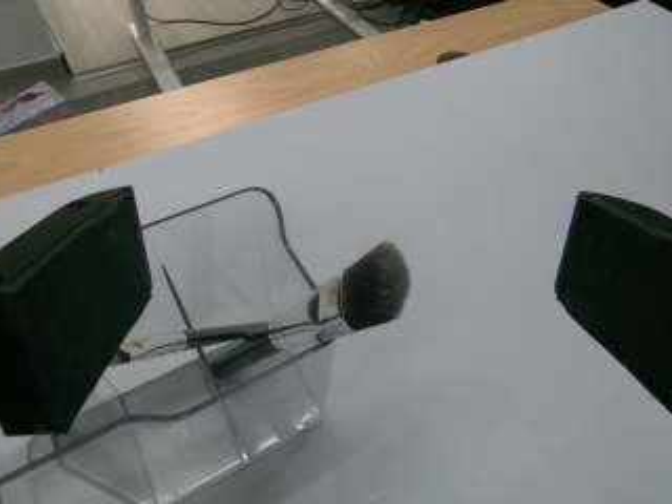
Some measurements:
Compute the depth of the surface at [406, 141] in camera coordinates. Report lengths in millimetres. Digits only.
345
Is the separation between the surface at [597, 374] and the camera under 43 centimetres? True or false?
True
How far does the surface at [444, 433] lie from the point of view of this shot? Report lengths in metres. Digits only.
0.21
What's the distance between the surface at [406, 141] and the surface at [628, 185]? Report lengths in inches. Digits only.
6
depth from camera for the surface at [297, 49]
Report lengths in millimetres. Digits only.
1749
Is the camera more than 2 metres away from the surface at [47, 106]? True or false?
False
